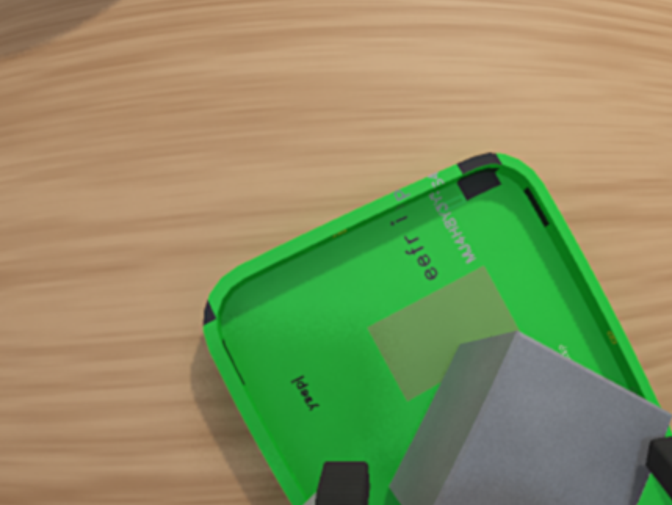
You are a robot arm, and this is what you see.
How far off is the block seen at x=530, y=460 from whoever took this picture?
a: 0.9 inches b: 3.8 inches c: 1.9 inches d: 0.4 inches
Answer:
b
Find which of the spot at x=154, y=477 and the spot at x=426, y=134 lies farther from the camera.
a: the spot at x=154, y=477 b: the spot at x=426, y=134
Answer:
b
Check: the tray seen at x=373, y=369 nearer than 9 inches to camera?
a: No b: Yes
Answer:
b
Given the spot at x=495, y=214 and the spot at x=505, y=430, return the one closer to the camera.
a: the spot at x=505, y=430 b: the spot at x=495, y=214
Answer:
a
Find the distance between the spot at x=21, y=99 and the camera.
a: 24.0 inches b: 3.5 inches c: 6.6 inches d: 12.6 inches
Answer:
c
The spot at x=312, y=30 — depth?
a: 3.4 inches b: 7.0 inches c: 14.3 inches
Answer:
b
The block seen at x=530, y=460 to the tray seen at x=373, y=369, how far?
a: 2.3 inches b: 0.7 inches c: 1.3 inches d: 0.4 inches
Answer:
a
